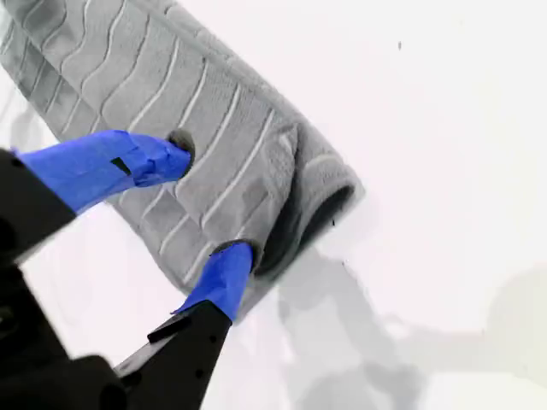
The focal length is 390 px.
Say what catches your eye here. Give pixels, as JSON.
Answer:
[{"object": "towel", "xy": [221, 102]}]

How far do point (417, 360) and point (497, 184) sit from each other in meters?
0.081

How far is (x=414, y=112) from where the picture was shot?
165 millimetres

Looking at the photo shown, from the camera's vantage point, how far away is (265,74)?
0.205 m

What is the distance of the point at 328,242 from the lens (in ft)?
0.617

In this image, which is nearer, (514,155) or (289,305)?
(514,155)

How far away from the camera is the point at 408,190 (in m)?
0.167

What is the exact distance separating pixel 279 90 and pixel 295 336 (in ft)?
0.416

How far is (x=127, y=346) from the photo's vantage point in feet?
0.901

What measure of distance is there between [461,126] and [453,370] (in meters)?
0.099

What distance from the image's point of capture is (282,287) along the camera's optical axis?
20.3 cm

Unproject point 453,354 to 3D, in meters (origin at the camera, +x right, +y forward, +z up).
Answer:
(0.072, 0.159, -0.061)

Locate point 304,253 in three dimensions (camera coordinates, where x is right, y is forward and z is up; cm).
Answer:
(1.4, 19.5, -2.5)

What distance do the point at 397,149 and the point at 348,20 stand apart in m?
0.065

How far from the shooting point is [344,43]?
0.595ft

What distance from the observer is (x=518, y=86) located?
14.5cm
